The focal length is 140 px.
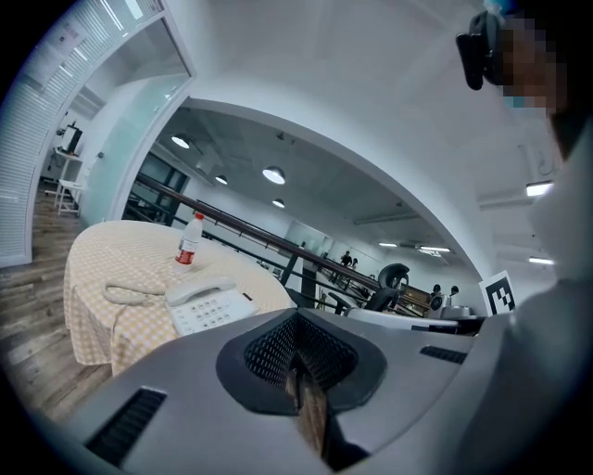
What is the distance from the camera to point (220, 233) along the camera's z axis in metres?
6.558

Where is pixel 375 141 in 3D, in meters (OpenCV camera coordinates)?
(0.942, -1.143, 1.314)

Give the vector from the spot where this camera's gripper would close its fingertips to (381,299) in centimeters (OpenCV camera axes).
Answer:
(37.6, 21.8, 43.1)

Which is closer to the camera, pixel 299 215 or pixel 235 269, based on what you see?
pixel 235 269

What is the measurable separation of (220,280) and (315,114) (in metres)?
1.781

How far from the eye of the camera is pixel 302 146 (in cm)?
304.3

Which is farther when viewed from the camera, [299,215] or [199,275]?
[299,215]

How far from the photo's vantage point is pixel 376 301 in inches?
20.98

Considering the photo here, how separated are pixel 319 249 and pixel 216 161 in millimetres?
5595

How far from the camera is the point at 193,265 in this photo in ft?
1.692

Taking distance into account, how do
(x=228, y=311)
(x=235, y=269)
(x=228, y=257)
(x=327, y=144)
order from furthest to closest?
1. (x=327, y=144)
2. (x=228, y=257)
3. (x=235, y=269)
4. (x=228, y=311)

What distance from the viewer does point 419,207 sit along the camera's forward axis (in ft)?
4.885

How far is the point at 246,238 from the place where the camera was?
22.388 ft

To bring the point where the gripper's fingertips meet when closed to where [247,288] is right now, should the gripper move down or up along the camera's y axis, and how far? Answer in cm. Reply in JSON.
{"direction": "down", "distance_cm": 16.5}

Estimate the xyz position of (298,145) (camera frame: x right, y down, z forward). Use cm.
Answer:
(8.4, -229.7, 305.7)

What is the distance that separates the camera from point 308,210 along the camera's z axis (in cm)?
601.9

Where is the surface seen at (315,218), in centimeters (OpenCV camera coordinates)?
(88.5, -89.6, 608.2)

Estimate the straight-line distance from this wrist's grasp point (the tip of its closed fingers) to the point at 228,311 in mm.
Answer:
295

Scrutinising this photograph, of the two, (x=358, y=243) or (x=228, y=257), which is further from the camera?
(x=358, y=243)

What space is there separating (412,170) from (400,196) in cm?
38.8

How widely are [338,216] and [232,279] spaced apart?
621.7cm

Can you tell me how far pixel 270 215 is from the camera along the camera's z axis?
6.320m

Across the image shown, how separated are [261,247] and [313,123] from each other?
621.6 cm

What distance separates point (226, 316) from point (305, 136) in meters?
1.703

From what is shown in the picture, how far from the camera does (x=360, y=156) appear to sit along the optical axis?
4.198 ft

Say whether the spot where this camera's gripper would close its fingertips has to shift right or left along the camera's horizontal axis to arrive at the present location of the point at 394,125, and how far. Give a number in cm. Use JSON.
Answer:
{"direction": "right", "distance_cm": 130.8}

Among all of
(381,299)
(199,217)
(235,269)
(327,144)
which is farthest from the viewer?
(327,144)
